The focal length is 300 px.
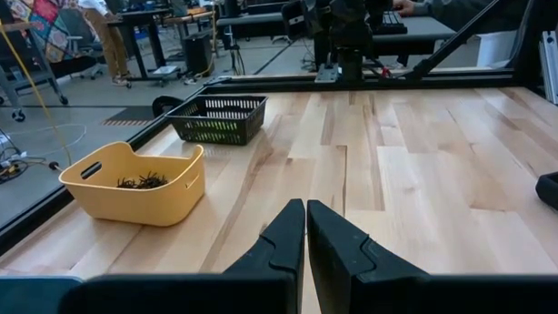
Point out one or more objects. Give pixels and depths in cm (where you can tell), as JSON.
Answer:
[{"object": "black mesh tray", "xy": [216, 119]}, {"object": "orange tray", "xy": [136, 182], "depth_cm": 40.5}]

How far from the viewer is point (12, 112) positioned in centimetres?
351.1

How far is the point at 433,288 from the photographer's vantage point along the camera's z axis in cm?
3.5

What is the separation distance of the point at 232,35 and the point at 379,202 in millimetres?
924

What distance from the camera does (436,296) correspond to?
0.035 meters

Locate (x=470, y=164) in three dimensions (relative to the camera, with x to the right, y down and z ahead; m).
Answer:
(0.252, 0.010, 0.385)

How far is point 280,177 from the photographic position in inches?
15.76

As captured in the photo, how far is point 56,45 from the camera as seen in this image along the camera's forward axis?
4817 mm

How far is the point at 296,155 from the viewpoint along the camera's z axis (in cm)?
45.0

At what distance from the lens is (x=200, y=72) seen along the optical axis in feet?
14.174

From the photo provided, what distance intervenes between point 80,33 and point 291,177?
20.302ft

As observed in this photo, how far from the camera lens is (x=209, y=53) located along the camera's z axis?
14.369 feet

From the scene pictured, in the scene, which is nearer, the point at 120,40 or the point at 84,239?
the point at 84,239

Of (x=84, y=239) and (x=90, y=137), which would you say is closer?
(x=84, y=239)

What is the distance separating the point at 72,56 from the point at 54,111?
1958 mm

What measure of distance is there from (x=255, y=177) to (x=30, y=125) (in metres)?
3.935

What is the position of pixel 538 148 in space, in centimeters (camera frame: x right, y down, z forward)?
(35.9, -1.1, 40.3)

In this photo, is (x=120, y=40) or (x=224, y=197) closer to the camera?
(x=224, y=197)
